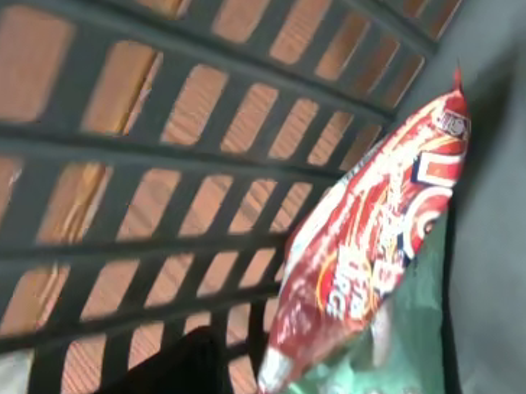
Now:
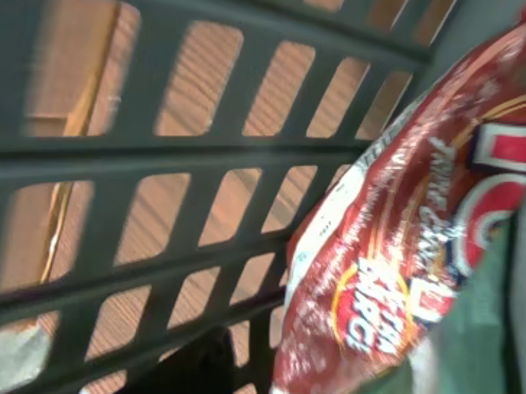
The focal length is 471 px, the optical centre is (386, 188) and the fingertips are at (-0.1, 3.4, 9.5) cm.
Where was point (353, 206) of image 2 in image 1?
[337, 208]
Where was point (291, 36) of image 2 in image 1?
[304, 96]
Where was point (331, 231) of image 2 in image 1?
[321, 226]
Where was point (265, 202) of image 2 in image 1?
[274, 206]
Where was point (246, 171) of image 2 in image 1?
[265, 181]
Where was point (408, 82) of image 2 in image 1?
[378, 131]
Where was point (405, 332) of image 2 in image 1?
[368, 301]
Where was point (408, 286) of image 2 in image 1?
[372, 267]
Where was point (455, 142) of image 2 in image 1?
[404, 164]
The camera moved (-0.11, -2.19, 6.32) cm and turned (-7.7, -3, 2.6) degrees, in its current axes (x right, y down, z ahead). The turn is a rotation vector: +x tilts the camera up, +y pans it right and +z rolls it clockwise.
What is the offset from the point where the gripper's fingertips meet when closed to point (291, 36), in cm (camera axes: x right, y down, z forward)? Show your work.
In image 1: (304, 96)
Lens distortion: small
Without the rotation = (304, 96) rotated by (7.7, 3, -2.6) degrees = (321, 33)
Disparity in x = 321 - 291 = 30 px
Pixels from centre = 321 - 386 = -65 px
Depth = (focal length * move right - pixels from centre * move ahead) / disparity = (471 * (-0.11) - (-65) * 6.32) / 30 = (-51.81 - (-410.8)) / 30 = 358.99 / 30 = 12.0 cm
Right of the camera = (x - centre x) * depth / focal length = (291 - 386) * 12.0 / 471 = -2.4 cm
Down from the camera = (y - centre y) * depth / focal length = (36 - 188) * 12.0 / 471 = -3.9 cm
Offset = (right, down, depth) - fingertips = (-2.4, -3.9, 12.0) - (-0.1, 3.4, 9.5) = (-2.3, -7.3, 2.5) cm
If I closed now, would that point be between the fingertips? no
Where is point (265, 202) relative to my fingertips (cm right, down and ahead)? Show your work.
In image 1: (274, 206)
Lens distortion: small
Without the rotation = (274, 206) rotated by (7.7, 3, -2.6) degrees = (299, 147)
Disparity in y = 147 - 202 = -55 px
Pixels from centre = 147 - 188 = -41 px
Depth = (focal length * move down - pixels from centre * move ahead) / disparity = (471 * (-2.19) - (-41) * 6.32) / (-55) = (-1031.49 - (-259.12)) / (-55) = -772.37 / (-55) = 14.0 cm
Right of the camera = (x - centre x) * depth / focal length = (265 - 386) * 14.0 / 471 = -3.6 cm
Down from the camera = (y - centre y) * depth / focal length = (202 - 188) * 14.0 / 471 = 0.4 cm
Offset = (right, down, depth) - fingertips = (-3.6, 0.4, 14.0) - (-0.1, 3.4, 9.5) = (-3.5, -3.0, 4.5) cm
If I closed now, would that point be between the fingertips? no
